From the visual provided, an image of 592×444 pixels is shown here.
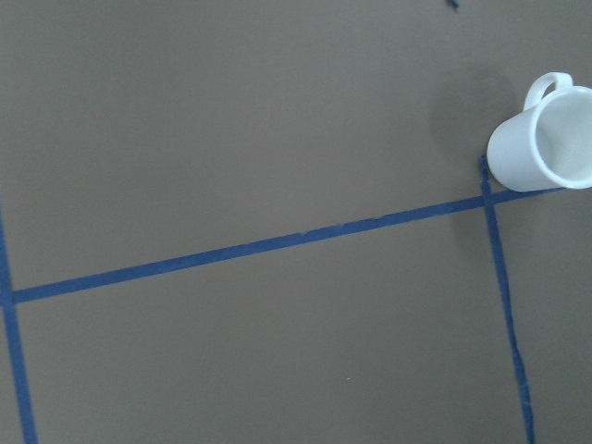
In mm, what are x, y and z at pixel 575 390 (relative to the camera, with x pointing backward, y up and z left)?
(-377, -147, -246)

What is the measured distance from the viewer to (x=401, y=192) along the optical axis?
14.47 inches

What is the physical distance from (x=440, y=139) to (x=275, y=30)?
169mm

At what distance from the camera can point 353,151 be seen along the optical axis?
14.36 inches

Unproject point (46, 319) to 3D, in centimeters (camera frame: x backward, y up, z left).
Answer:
(-33.0, -7.3, 19.2)

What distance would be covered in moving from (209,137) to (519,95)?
27.7 cm

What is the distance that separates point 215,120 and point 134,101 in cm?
6.6

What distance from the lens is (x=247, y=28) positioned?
359mm

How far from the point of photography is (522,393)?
37.1 cm

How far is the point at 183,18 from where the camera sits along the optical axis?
1.161 ft

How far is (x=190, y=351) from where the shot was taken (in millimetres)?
341

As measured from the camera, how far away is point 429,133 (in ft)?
1.23

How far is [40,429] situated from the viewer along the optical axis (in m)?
0.33

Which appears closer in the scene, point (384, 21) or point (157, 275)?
point (157, 275)

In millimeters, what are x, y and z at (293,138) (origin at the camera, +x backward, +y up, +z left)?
(-359, 72, 2)

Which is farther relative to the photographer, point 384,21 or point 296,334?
point 384,21

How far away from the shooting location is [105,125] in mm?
342

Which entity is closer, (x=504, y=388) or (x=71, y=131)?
(x=71, y=131)

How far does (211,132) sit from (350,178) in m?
0.12

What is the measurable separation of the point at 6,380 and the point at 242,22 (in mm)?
338

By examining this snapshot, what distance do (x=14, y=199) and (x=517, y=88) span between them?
1.419 ft
